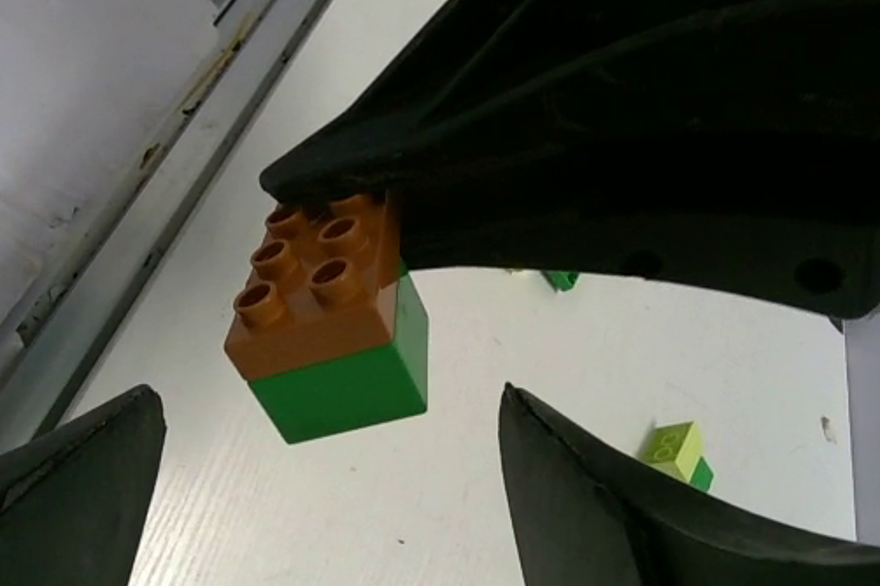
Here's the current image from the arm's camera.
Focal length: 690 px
* **the orange lego seen at (316,300) separation from fingertips (cm):** 3
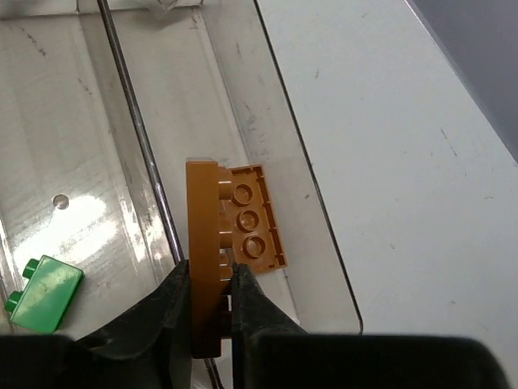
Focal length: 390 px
* **the green lego separation from fingertips (cm):** 8
